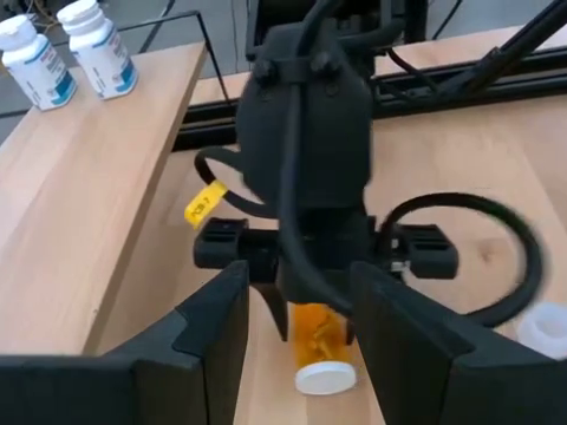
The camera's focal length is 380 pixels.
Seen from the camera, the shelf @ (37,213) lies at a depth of 29.0 cm.
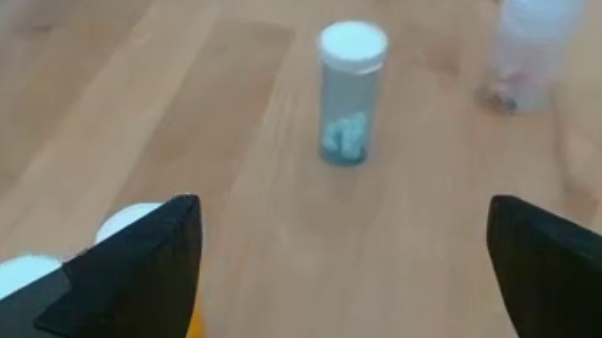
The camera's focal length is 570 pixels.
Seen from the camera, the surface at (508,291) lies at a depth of 9.9 cm.
